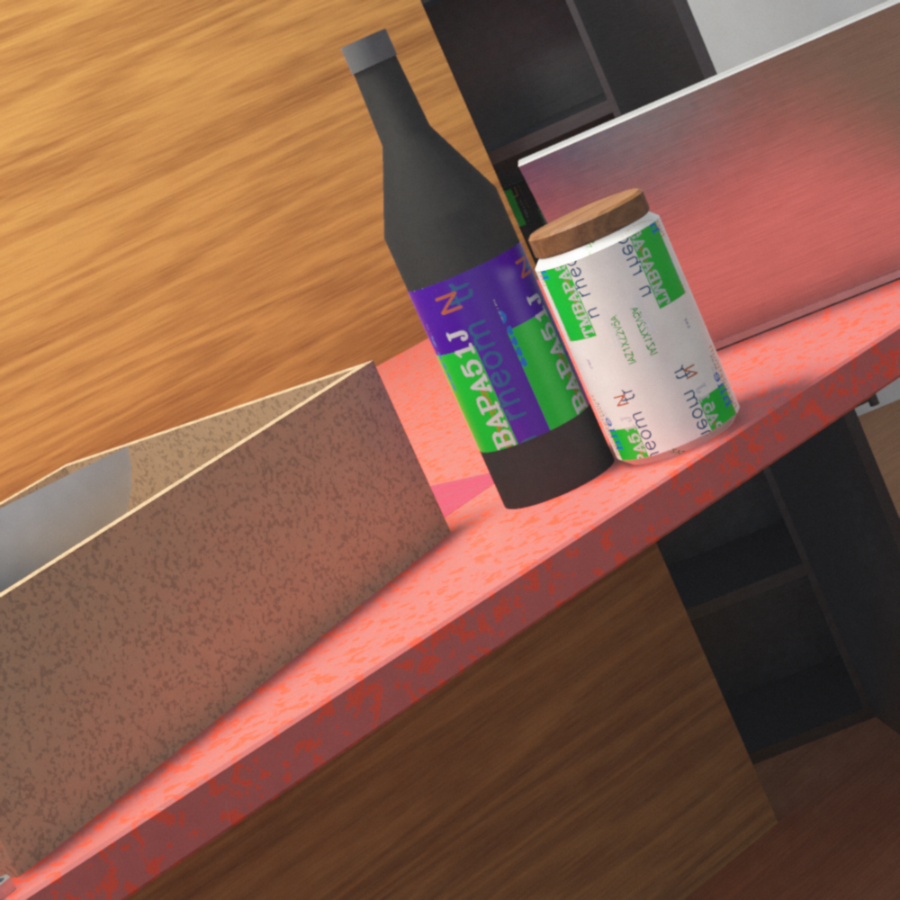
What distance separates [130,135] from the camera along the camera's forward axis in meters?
2.057

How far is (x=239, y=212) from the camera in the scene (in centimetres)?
212.0

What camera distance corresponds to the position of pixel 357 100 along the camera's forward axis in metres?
2.213

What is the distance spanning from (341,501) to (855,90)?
1.492ft

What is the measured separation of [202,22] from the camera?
2.115 metres

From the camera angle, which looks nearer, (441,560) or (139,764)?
(139,764)

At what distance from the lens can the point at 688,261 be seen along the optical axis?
1.416 meters

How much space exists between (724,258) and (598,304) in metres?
0.258

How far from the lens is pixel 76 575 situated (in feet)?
3.382

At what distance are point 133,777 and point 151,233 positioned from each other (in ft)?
3.647

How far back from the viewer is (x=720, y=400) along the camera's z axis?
3.955ft

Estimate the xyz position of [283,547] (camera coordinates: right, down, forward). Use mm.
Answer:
(-95, 56, 1151)

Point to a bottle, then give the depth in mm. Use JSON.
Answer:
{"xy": [478, 298], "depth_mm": 1211}

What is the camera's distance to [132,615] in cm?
105.3

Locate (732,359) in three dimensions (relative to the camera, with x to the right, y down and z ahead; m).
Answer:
(0.197, -0.063, 1.406)

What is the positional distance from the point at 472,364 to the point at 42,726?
0.367 m

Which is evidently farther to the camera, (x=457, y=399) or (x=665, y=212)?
(x=665, y=212)

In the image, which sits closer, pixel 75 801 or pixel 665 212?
pixel 75 801
